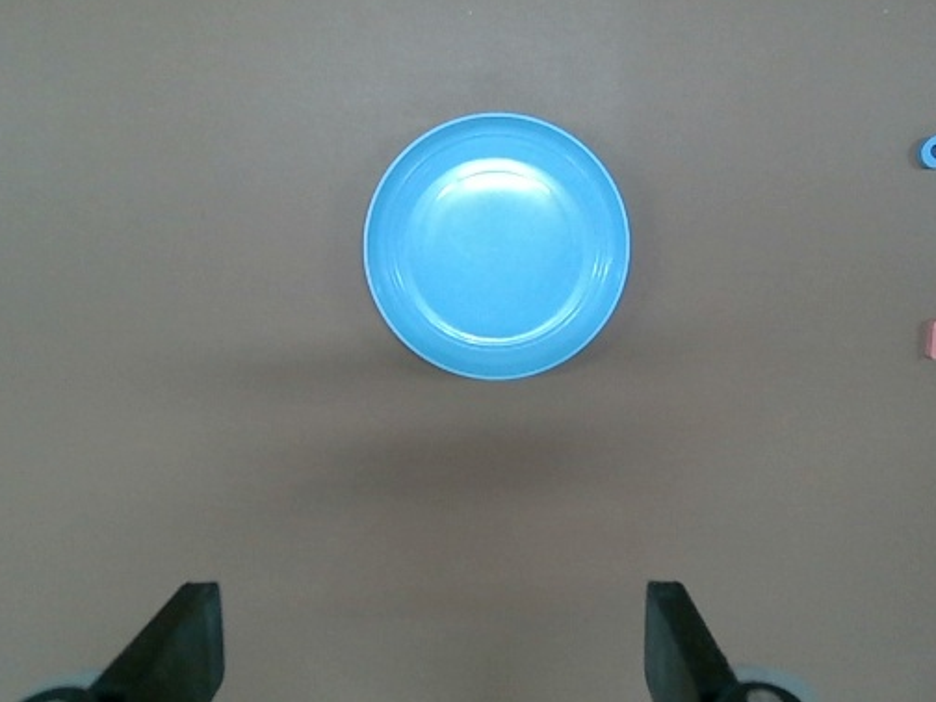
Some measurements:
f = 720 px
1. In the gripper frame, where vertically is the blue plate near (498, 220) compared with the gripper's line of pointing? Use a full sentence.
In the wrist view, the vertical jog that puts the tool tip in line with the blue plate is 10.8 cm up.
2. teleop check: sideways distance from claw to the blue plate? Use a full sentence.
To line the gripper up with the blue plate, it needs to move 2.3 cm right.
3. gripper pushed 69 cm where it points... still short of the blue plate?
no
